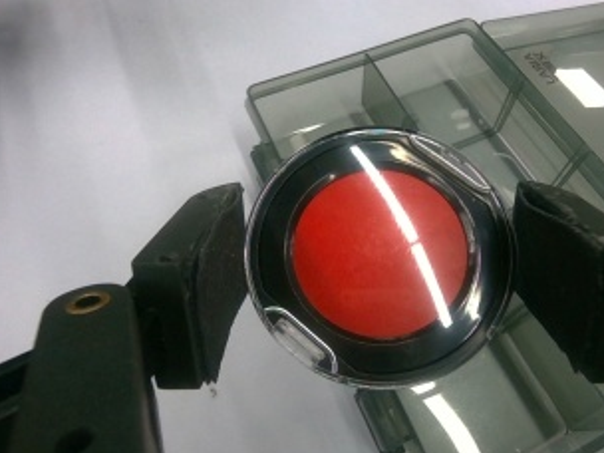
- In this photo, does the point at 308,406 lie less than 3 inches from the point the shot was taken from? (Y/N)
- N.
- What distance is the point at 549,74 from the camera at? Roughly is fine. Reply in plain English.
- Relative to the camera, the point at 549,74 sits at a depth of 10 inches.
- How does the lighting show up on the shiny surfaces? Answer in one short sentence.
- Overhead light leaves bright white streaks of glare on the plastic.
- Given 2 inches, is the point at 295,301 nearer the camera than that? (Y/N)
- N.
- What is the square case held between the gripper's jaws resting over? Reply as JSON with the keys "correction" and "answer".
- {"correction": "The case between the jaws is round, not square.", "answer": "It is over a see-through plastic box with compartments."}
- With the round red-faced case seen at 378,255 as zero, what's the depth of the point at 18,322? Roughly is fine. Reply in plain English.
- The extra depth of the point at 18,322 over the round red-faced case seen at 378,255 is 5 inches.
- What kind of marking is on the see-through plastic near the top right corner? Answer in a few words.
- small dark handwriting
